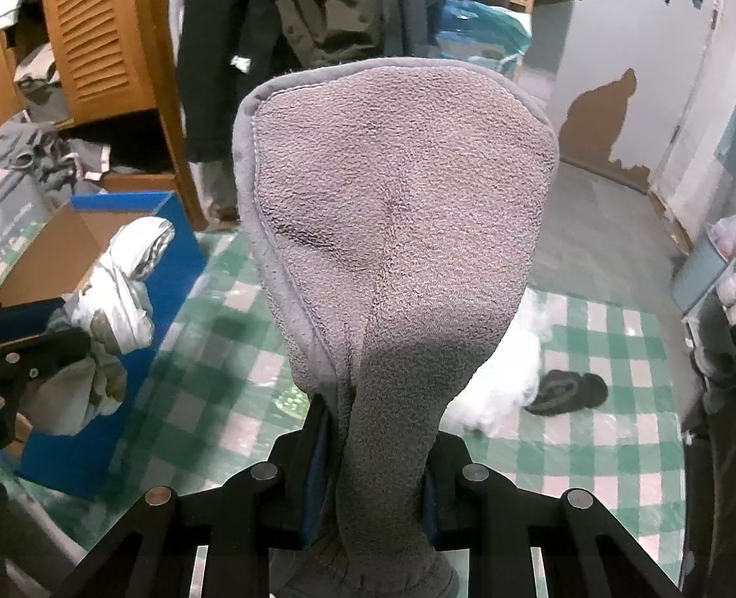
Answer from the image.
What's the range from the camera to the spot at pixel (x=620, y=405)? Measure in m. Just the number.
0.301
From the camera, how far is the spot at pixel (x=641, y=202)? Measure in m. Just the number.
1.269
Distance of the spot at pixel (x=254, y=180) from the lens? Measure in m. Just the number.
0.099
